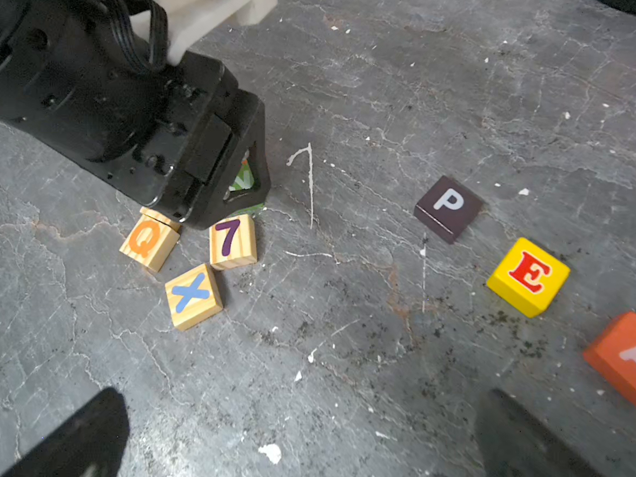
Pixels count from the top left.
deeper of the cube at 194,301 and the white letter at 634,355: The cube.
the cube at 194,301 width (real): 3 cm.
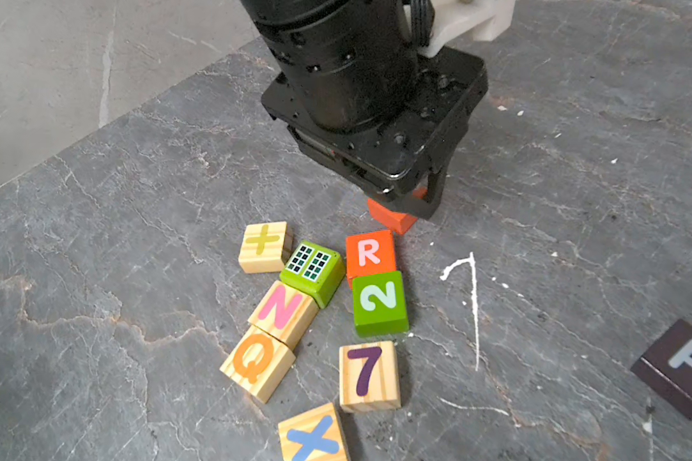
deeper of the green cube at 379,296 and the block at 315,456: The green cube.
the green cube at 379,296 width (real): 3 cm.
